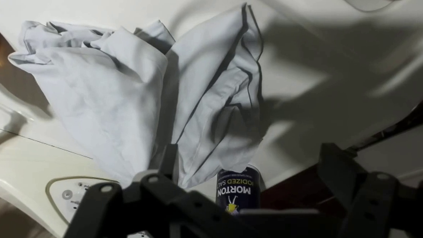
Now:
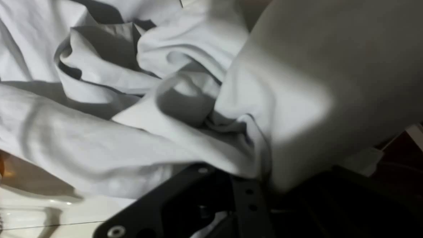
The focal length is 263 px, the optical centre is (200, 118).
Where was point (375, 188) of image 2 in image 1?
on the gripper
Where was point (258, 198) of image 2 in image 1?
on the gripper
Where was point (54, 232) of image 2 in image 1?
[10, 139]
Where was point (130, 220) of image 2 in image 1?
on the gripper
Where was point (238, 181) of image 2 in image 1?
on the gripper
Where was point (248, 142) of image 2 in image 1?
moved
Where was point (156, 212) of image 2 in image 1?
on the gripper
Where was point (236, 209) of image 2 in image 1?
on the gripper
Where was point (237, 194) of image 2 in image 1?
on the gripper
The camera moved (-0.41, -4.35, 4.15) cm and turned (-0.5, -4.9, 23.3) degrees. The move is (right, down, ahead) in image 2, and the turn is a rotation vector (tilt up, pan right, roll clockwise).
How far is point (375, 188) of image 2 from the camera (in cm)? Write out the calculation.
Same point in image 1: it moves with the camera, so can't triangulate
Depth ~ 10.6 cm
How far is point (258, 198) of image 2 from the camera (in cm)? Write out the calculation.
Same point in image 1: it moves with the camera, so can't triangulate
Depth ~ 9.4 cm
